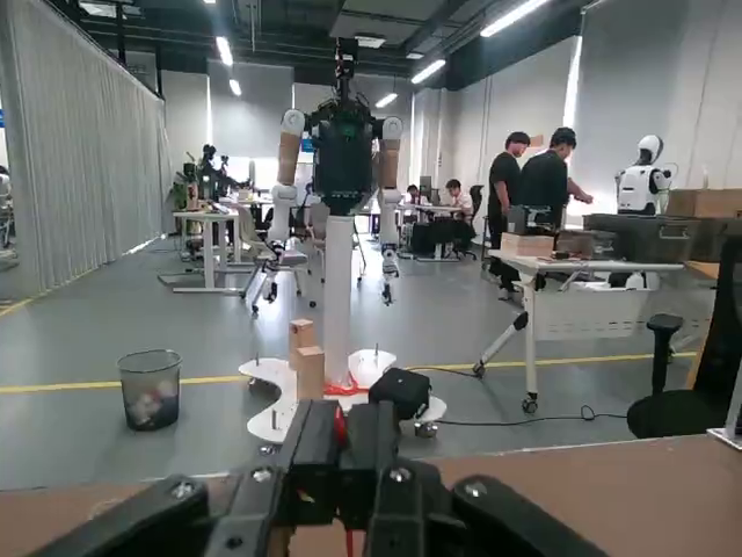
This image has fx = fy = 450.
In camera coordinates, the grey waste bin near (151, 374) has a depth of 1.871 meters.
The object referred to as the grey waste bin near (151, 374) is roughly 0.341 meters long.
